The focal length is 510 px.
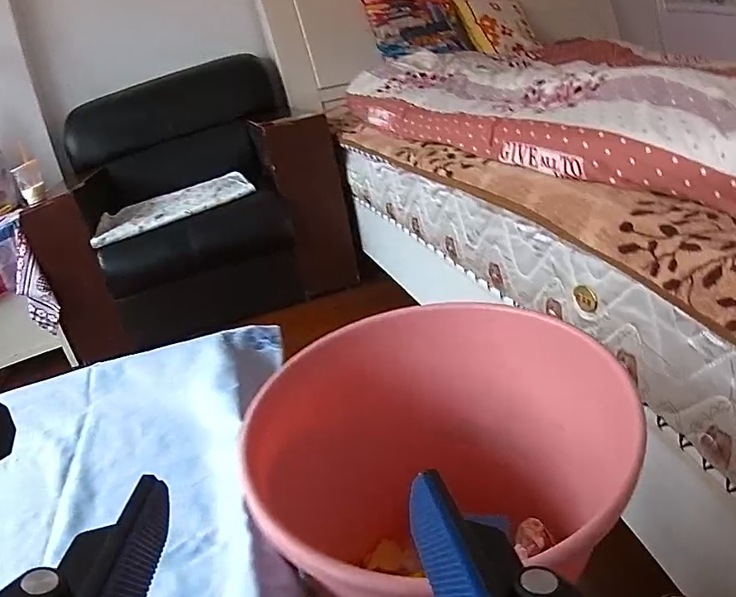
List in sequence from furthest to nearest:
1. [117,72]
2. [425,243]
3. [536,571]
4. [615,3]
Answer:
[615,3], [117,72], [425,243], [536,571]

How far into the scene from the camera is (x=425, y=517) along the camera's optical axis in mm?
109

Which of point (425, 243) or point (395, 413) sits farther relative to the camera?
point (425, 243)

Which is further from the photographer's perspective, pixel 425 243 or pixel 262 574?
pixel 425 243

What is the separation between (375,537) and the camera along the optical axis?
0.391 meters

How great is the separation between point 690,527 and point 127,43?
87.44 inches

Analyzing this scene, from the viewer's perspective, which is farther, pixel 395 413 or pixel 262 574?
pixel 395 413

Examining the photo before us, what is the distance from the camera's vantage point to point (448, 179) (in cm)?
88.4

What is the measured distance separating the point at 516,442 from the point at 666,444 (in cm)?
28.7

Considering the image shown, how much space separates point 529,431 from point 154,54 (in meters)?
2.006

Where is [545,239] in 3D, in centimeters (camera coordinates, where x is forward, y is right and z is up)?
(67.8, 24.7, 8.5)

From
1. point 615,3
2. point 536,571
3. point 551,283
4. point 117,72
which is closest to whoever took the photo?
point 536,571

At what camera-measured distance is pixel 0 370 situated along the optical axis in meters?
1.441

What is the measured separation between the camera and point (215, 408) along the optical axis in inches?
13.57

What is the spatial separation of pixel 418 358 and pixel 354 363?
4.9 cm

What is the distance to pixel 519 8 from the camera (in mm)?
1955

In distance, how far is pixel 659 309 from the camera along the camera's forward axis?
19.52 inches

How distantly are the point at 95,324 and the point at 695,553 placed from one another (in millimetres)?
1532

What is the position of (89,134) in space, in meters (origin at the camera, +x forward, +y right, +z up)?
(1.626, -1.001, 0.641)

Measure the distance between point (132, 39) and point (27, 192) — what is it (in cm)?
87.4

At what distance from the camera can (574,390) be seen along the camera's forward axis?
12.46 inches

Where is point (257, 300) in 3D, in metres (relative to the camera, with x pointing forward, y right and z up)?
(1.496, -0.326, -0.004)

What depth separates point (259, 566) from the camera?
21.8 centimetres
